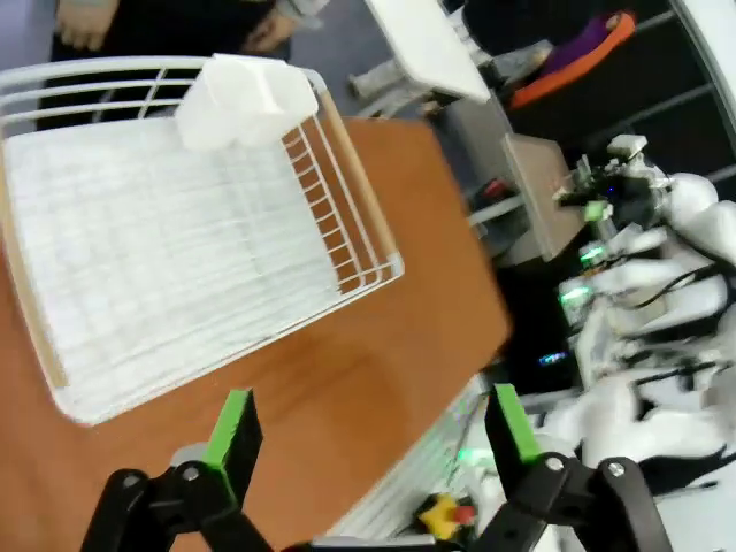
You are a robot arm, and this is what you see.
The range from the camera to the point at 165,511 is 10.0 cm.
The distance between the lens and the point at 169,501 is 10.0 cm.
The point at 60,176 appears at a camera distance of 35.0 cm.
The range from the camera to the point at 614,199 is 64.2 cm.
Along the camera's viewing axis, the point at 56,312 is 32.2 cm out.
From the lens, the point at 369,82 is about 216.7 cm away.
